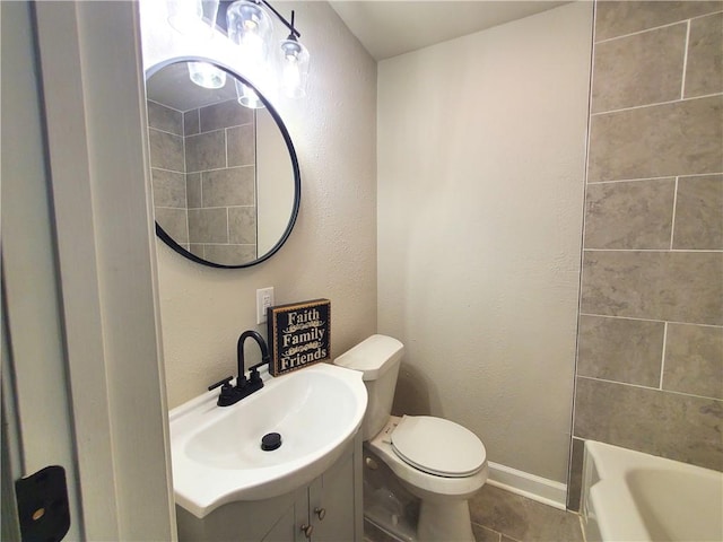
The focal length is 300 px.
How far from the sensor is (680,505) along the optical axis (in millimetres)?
1122

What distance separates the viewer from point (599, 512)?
39.9 inches

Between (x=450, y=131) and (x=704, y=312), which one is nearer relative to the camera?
(x=704, y=312)

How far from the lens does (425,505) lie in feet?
4.17

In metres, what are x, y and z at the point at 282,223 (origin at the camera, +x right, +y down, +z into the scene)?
(-0.31, -0.19, 1.17)

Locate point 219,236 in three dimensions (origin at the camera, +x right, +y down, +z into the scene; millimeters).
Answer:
(-458, -111, 953)

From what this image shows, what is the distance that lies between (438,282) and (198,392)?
49.3 inches

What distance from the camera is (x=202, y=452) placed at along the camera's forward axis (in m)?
0.76

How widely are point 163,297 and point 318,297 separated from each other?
2.14 ft

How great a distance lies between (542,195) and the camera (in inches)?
55.0

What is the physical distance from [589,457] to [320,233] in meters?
1.57

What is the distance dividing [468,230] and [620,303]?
712mm

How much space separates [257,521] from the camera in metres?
0.69

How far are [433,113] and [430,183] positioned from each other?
14.6 inches

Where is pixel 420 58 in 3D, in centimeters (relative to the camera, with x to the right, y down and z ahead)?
(32, -116, 160)

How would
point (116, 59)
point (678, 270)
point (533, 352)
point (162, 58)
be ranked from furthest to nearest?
point (533, 352)
point (678, 270)
point (162, 58)
point (116, 59)

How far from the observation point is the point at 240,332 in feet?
3.36

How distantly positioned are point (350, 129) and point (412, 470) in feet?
5.22

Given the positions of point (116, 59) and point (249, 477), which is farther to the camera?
point (249, 477)

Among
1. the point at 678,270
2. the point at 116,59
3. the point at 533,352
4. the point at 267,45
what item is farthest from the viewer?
the point at 533,352

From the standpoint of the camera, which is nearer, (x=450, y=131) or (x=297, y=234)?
(x=297, y=234)

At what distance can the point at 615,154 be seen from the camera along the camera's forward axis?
48.3 inches

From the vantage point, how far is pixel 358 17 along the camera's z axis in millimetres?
1394
